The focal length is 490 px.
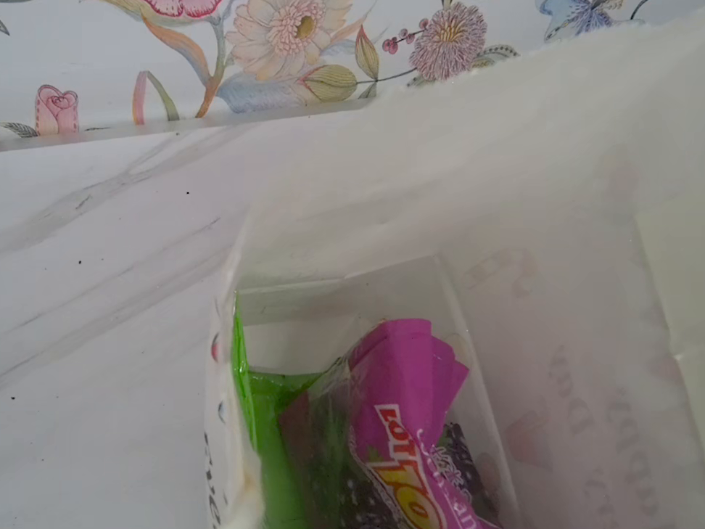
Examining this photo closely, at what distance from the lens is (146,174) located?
47.7 centimetres

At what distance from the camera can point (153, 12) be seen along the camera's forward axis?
471 millimetres

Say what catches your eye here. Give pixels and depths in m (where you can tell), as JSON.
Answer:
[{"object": "green packet", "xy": [265, 450]}, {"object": "magenta packet", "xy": [439, 480], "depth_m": 0.177}]

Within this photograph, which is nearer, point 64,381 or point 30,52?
point 64,381

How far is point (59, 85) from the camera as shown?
48.1cm

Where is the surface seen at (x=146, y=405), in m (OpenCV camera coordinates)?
(-0.159, 0.101, 0.348)

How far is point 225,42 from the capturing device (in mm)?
518

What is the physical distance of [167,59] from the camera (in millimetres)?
507

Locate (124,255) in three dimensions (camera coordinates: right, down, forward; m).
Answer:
(-0.209, -0.008, 0.419)

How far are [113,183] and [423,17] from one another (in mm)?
381

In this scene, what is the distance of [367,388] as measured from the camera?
202 millimetres

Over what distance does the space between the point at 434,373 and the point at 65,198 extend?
1.353 feet

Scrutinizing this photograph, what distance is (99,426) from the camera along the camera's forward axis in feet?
1.092

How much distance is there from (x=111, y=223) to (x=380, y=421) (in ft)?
1.161

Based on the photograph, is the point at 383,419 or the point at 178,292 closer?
the point at 383,419

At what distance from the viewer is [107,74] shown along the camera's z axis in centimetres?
49.4

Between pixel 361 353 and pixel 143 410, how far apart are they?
22.1cm
